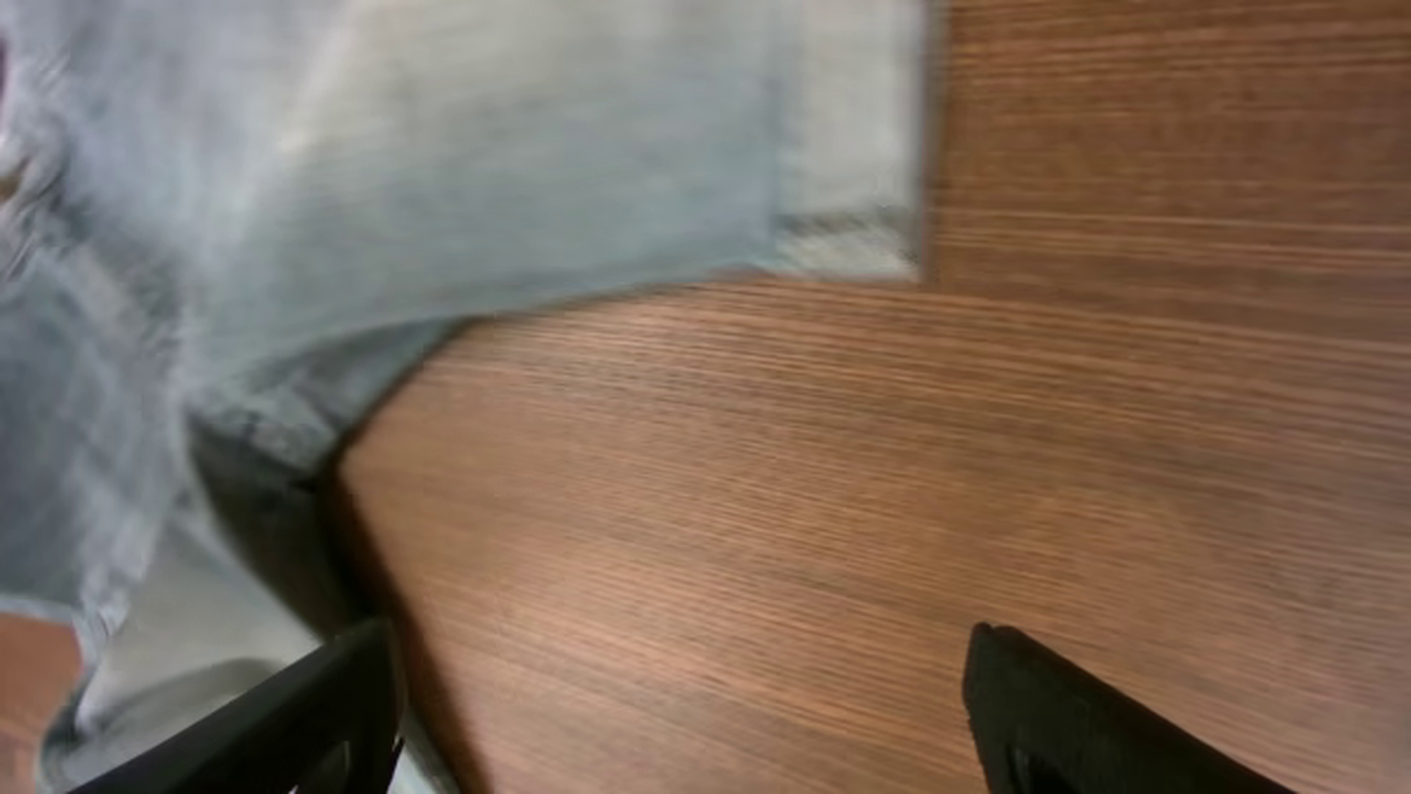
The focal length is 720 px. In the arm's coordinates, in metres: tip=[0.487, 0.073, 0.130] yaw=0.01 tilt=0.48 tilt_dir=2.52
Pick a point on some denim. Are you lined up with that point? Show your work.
Denim: pixel (320, 177)
Spot straight below the gripper: (874, 445)
Gap right in the image ≈ -0.224 m
Gap up in the image ≈ 0.092 m
Image right, in the arm's axes = (cos(yaw), sin(yaw)) = (cos(0.01), sin(0.01)) = (1.000, 0.010)
Image up, in the arm's axes = (-sin(yaw), cos(yaw)) = (-0.010, 1.000)
Move = gap right × image right + gap up × image up = -0.224 × (1.000, 0.010) + 0.092 × (-0.010, 1.000) = (-0.225, 0.090) m
Target = tip + move = (0.487, 0.073) + (-0.225, 0.090) = (0.262, 0.163) m
Distance to move = √((-0.225)² + 0.090²) = 0.242 m
Lined up (within 0.02 m)? 0.242 ≥ 0.02, so no
